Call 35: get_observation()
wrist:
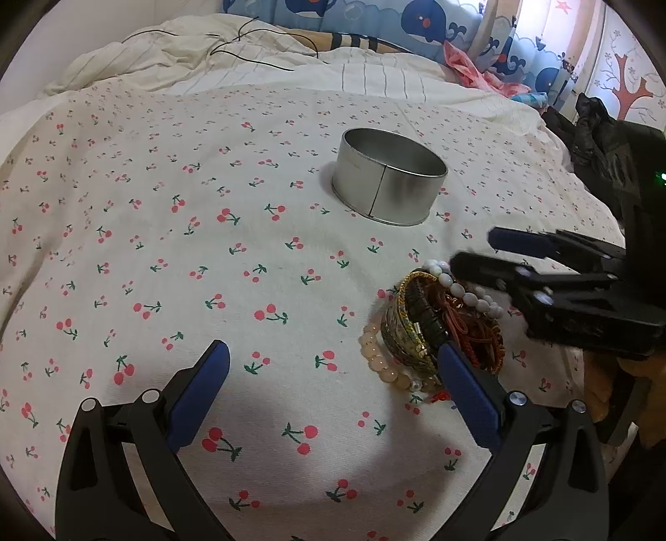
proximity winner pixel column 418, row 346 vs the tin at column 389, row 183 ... pixel column 418, row 346
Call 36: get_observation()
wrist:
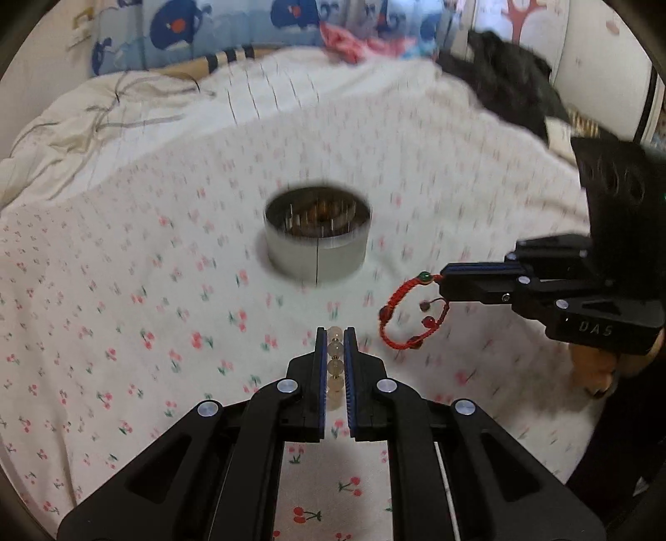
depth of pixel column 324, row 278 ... 8.8 inches
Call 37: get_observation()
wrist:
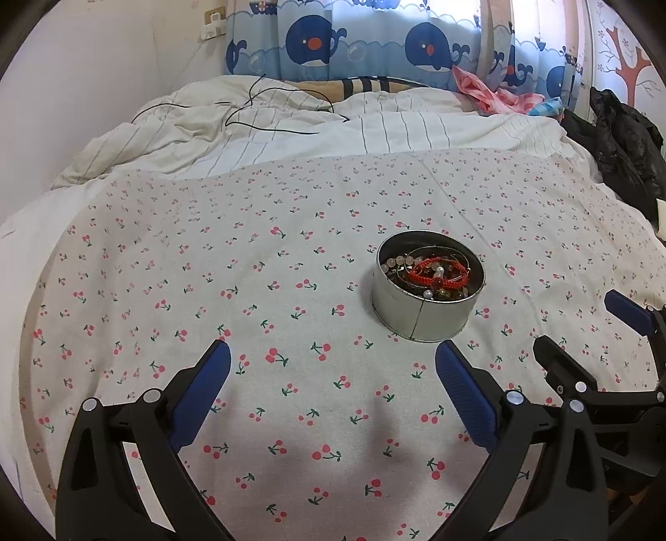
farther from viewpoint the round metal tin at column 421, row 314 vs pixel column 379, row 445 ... the round metal tin at column 421, row 314
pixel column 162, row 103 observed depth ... 20.8 inches
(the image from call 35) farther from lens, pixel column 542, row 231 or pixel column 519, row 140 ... pixel column 519, row 140
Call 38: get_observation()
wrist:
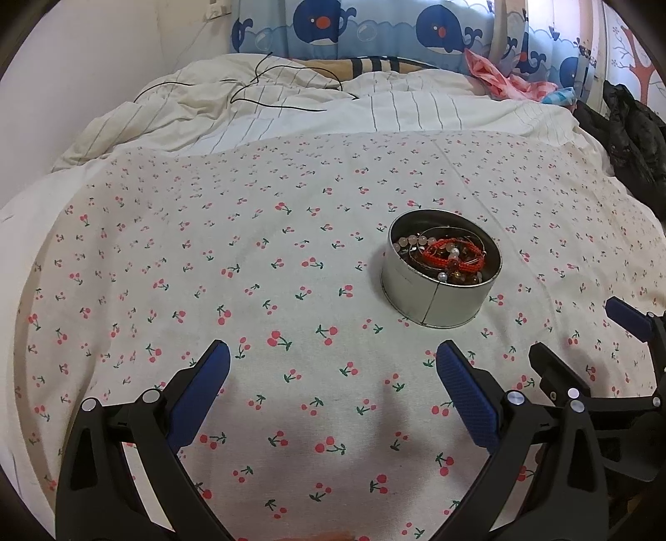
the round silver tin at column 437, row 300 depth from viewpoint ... 6.7 inches
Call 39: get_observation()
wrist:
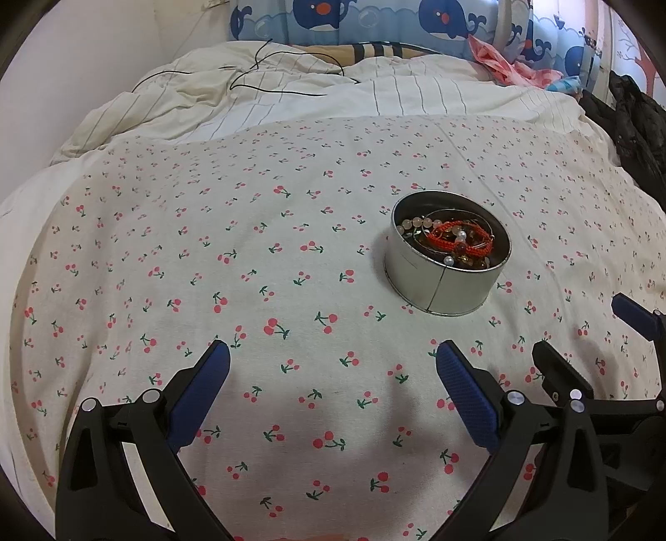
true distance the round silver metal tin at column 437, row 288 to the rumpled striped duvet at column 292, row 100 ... 21.3 inches
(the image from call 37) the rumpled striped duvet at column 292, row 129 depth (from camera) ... 23.6 inches
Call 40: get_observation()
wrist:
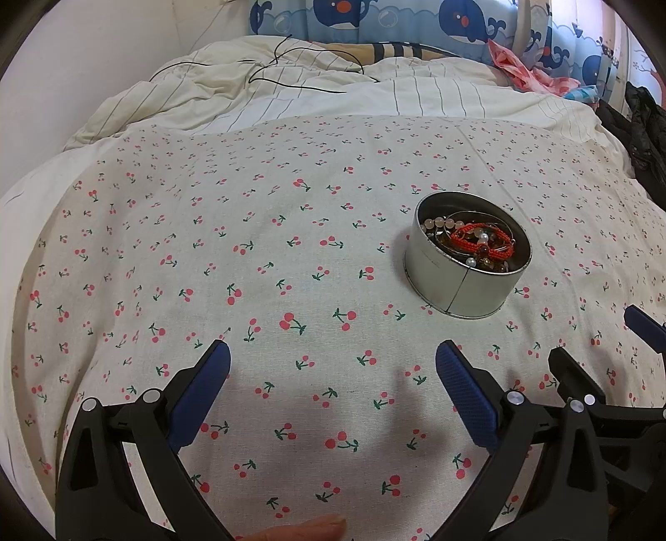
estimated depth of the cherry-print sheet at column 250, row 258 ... 8.4 inches
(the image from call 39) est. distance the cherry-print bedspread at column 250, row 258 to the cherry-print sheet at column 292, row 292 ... 2.2 inches
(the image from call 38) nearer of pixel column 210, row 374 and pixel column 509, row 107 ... pixel column 210, row 374
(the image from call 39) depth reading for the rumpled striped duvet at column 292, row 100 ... 19.2 inches
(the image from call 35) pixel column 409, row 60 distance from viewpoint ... 27.2 inches
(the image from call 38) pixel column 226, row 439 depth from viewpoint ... 5.3 inches
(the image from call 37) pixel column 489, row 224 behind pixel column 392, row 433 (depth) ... 5.9 inches
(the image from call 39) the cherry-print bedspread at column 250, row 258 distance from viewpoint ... 8.6 inches
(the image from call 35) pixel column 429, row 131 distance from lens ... 14.3 inches
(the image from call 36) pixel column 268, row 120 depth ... 16.5 inches
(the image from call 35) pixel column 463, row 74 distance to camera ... 25.2 inches
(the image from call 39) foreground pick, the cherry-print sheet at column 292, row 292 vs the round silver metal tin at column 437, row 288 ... the round silver metal tin
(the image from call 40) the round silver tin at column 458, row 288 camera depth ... 6.0 inches
